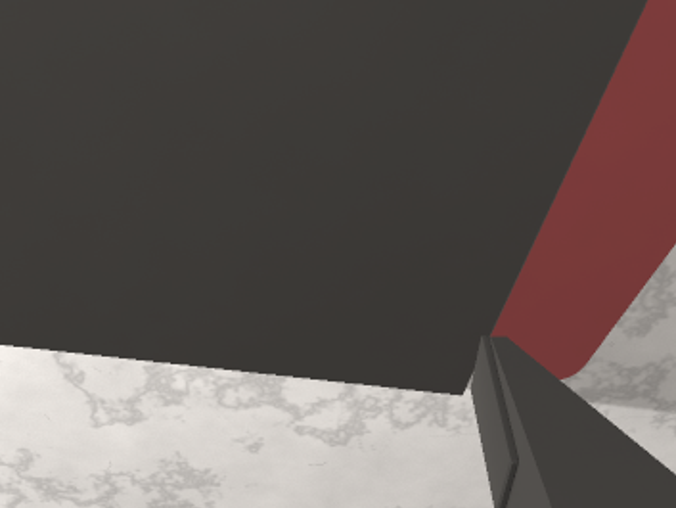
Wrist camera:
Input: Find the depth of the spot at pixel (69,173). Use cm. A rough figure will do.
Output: ~22 cm
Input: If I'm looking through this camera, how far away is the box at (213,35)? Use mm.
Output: ~195 mm
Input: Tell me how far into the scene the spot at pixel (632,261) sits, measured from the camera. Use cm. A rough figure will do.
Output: ~34 cm
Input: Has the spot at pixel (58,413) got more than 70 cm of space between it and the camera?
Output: no
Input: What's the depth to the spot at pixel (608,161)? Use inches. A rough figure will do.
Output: ~12 in
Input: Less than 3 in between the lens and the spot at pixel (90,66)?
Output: no
